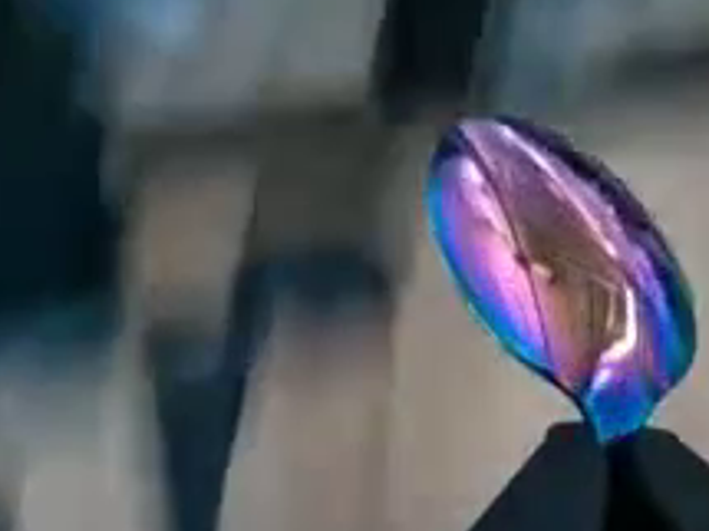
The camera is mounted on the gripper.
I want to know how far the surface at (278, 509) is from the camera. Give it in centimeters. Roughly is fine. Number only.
35
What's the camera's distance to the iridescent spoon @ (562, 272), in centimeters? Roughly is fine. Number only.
10
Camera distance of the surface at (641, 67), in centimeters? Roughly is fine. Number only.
54
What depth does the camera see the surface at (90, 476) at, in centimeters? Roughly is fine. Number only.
38
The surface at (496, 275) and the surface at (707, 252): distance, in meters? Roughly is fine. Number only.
0.33
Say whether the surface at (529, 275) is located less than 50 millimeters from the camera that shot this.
no
